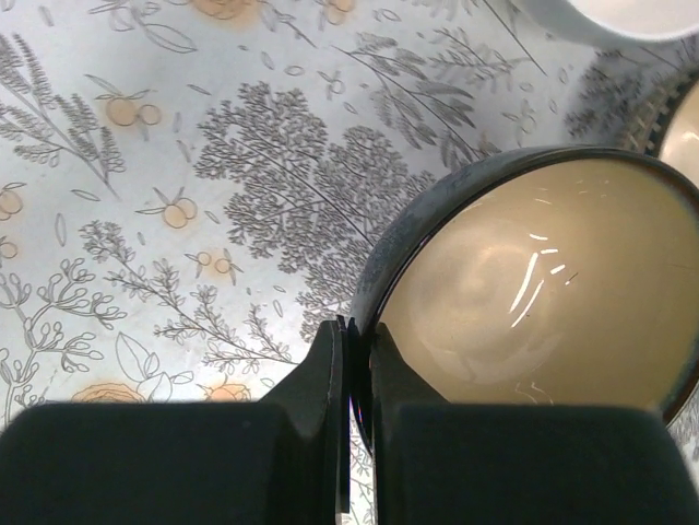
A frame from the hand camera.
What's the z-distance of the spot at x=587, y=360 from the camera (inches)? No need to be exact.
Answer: 7 in.
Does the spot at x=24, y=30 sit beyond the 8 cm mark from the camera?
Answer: Yes.
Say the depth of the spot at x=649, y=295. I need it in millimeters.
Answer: 157 mm.
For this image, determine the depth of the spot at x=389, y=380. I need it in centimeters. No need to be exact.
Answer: 9 cm.
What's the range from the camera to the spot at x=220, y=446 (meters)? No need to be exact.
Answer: 0.03 m.
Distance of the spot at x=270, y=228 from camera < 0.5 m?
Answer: Yes.
